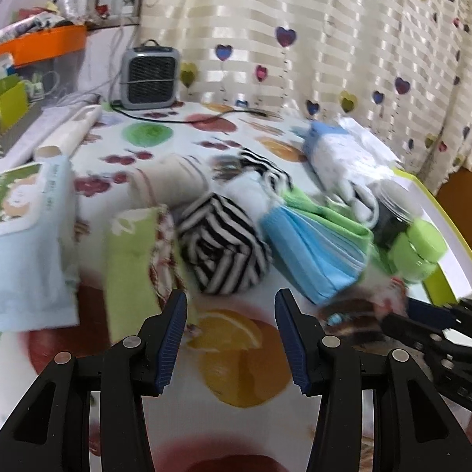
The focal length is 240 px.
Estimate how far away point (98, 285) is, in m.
0.163
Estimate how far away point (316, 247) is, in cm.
17.2
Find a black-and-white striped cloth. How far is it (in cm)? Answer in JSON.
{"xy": [228, 257], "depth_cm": 17.1}
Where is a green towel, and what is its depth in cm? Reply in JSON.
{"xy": [296, 199], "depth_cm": 20.4}
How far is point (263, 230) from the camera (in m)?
0.195
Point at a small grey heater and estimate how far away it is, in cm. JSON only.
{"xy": [150, 70], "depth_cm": 36.5}
